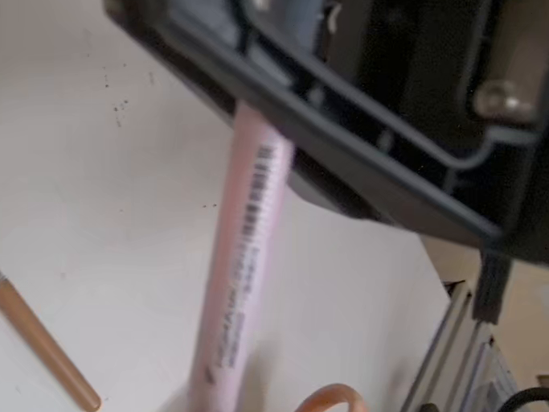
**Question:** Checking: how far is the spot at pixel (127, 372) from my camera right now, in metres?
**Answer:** 0.288 metres

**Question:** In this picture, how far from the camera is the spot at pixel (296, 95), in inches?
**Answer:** 3.7 inches

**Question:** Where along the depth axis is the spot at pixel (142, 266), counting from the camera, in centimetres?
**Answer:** 32.4 centimetres

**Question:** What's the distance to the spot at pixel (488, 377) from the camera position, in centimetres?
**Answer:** 68.5 centimetres

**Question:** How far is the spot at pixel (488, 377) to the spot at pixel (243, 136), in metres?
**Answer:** 0.661 metres

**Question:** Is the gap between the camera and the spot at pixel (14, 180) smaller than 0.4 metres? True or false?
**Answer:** true

